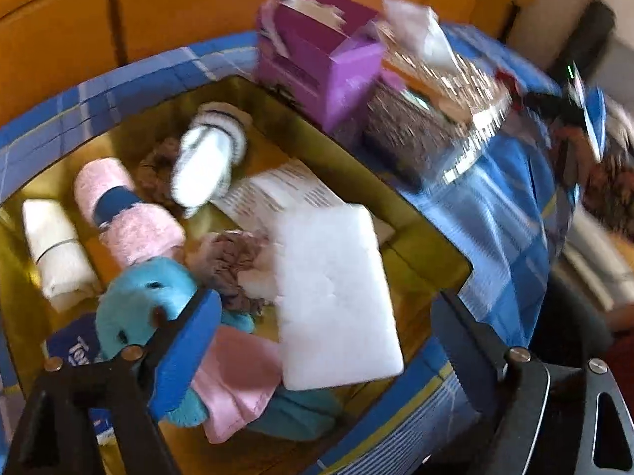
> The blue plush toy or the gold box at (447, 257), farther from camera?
The gold box, I'd say.
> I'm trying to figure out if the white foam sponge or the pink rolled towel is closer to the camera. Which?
Closer: the white foam sponge
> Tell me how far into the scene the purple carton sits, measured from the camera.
Around 20.8 cm.
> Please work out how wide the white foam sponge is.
5.3 cm wide.
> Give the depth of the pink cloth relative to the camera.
Looks like 13.0 cm.
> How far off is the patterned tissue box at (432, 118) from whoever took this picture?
It's 23.3 cm away.
